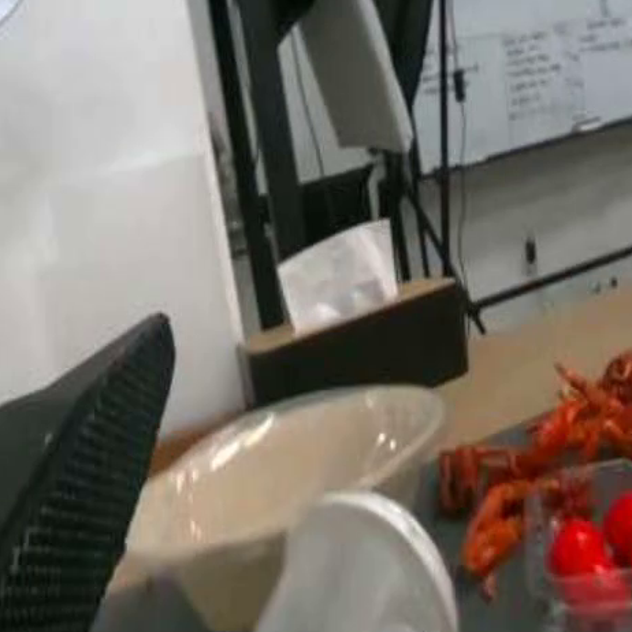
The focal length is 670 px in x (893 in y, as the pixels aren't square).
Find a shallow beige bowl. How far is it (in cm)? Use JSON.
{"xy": [356, 434], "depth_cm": 45.4}
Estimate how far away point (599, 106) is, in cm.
292.7
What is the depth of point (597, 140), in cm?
310.7
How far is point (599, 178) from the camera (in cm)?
313.1
